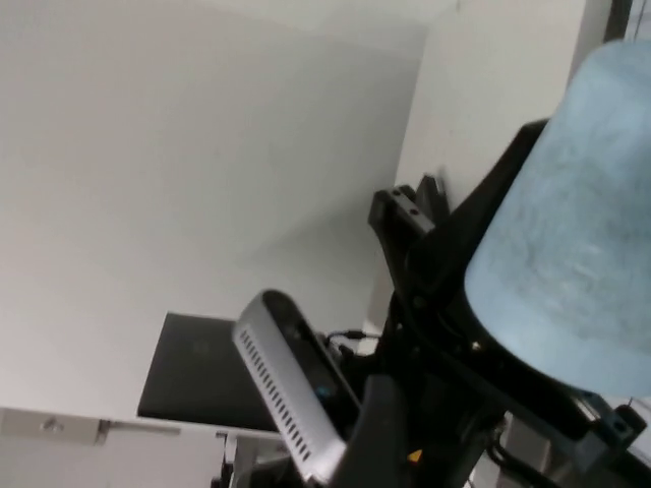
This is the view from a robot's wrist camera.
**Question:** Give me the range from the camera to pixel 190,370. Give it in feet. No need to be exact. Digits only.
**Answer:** 3

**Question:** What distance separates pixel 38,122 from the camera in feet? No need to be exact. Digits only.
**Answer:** 4

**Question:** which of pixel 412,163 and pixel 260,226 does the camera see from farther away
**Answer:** pixel 260,226

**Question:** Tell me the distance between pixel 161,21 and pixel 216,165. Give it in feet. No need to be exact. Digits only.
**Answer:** 1

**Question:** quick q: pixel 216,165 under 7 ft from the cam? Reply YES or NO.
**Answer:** YES

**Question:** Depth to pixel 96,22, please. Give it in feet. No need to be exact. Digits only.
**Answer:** 4

